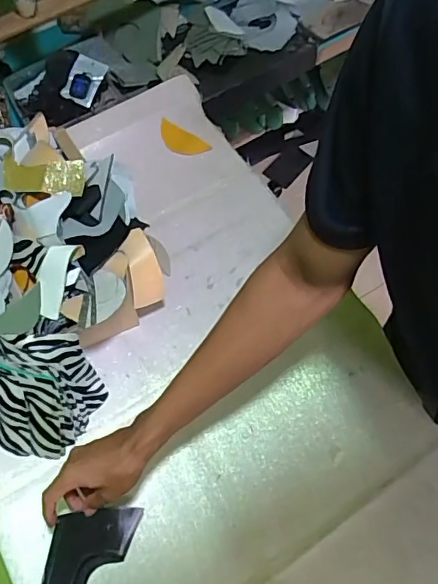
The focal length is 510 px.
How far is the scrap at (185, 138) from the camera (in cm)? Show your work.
Edges: (161, 121), (211, 149)
Real span ≈ 10.3 cm
Apparent span = √((211 − 161)² + (149 − 121)²) = 57 px
Depth = focal length × real span ÷ apparent span = 510 × 10.3 ÷ 57 = 92.2 cm
